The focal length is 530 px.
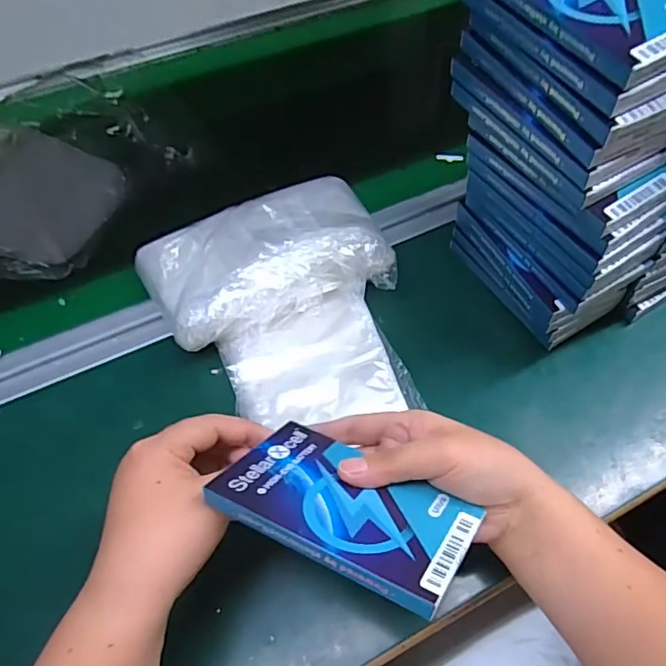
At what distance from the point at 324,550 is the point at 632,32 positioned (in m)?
0.312

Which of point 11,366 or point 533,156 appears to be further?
point 11,366

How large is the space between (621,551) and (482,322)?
239mm

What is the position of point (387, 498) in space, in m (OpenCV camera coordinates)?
(0.030, 0.093, 0.278)

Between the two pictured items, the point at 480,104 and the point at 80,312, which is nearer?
the point at 480,104

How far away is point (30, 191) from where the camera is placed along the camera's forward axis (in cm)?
51.2

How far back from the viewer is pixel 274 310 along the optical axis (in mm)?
427

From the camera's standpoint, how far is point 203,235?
0.460 metres

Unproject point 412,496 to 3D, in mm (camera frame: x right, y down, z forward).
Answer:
(45, 93, 280)

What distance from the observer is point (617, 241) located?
0.338 metres

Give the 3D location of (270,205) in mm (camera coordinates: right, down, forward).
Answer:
(-45, -95, 478)

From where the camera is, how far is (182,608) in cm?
32.5

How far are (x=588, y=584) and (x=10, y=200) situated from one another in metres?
0.522

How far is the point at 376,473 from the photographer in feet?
0.928

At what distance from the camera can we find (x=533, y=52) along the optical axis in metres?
0.333

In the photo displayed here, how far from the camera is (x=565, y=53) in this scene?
0.313m

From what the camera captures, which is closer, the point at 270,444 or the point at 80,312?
the point at 270,444

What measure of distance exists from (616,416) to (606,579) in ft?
0.531

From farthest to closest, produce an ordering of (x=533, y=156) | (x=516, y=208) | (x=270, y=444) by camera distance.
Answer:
(x=516, y=208), (x=533, y=156), (x=270, y=444)

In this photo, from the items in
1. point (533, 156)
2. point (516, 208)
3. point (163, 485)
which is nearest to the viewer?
point (163, 485)

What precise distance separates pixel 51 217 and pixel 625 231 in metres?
0.442

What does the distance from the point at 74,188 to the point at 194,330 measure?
19.6 cm

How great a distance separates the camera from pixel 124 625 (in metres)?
0.242
